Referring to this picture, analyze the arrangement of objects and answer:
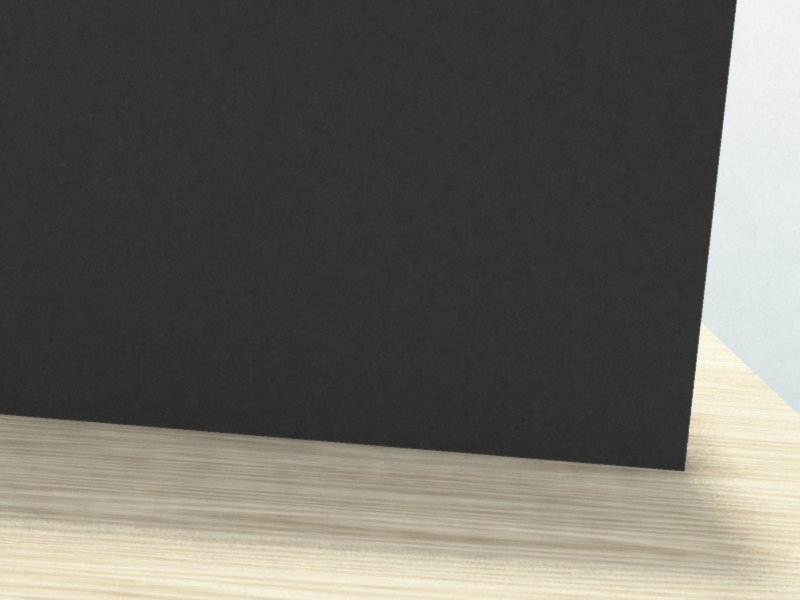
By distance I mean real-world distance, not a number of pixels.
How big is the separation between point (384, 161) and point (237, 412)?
4.00 inches

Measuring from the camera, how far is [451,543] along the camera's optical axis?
570 mm

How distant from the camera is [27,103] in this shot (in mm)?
664

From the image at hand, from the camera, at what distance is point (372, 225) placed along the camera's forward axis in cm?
67.1

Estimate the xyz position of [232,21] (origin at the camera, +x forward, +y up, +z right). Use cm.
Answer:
(66.0, 9.4, -5.7)

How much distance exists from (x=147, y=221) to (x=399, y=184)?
0.087 metres

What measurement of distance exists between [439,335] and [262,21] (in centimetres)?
12.3

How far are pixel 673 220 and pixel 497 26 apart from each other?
3.54 inches

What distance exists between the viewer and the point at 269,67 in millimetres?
663

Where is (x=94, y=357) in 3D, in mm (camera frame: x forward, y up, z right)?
(678, -20, -106)

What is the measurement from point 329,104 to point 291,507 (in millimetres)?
148

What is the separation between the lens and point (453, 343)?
0.678m

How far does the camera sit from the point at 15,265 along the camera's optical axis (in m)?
0.673

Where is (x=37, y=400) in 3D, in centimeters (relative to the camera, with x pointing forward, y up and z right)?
(68.1, -3.5, -12.6)

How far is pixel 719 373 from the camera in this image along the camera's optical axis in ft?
2.887

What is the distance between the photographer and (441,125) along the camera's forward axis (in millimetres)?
666

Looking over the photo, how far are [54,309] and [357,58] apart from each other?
0.136 m

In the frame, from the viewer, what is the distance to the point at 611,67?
66.3 centimetres
